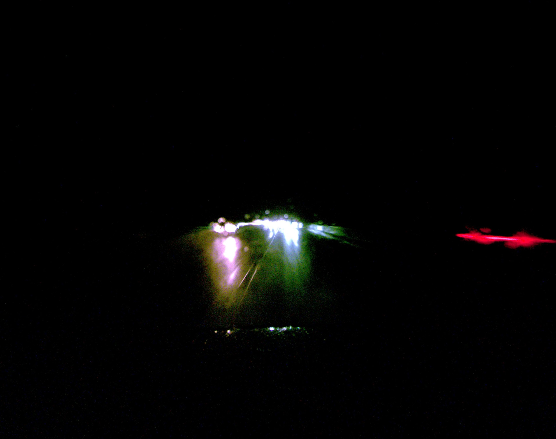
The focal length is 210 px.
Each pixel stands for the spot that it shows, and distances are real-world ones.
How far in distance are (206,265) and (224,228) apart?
16.1 meters

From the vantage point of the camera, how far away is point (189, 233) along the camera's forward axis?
1032 inches

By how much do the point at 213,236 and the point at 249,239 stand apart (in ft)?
24.6

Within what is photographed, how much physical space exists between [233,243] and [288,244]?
4254 mm

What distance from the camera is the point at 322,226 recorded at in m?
22.0

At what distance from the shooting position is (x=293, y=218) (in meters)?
3.75

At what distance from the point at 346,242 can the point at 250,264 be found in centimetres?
732

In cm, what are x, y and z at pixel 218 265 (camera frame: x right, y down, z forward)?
(-228, 176, 783)

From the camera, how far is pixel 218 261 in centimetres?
866

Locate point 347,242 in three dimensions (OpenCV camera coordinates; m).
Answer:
(4.30, 1.42, 12.63)

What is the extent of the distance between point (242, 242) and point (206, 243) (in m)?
2.93

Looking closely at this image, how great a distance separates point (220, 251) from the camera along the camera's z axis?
11437 mm

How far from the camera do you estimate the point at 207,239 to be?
774 inches

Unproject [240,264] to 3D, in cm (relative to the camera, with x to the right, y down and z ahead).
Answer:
(-142, 173, 786)

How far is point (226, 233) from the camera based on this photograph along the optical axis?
23633mm

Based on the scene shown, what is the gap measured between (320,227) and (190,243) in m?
13.7

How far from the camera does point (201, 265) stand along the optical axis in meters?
7.98

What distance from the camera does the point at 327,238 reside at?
17009 millimetres
